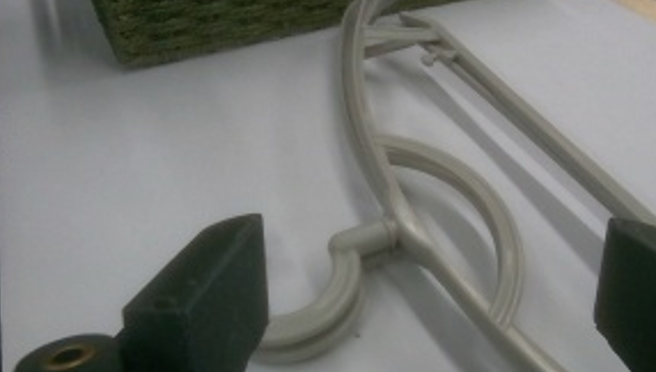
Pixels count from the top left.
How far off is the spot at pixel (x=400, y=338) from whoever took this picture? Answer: 20.5 centimeters
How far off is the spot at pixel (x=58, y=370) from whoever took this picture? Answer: 6.5 centimeters
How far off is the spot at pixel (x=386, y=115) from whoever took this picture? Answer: 31.8 centimeters
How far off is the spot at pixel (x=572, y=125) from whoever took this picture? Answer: 31.0 centimeters
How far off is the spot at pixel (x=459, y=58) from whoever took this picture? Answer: 32.7 centimeters
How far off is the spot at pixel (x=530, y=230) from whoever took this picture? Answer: 24.5 centimeters
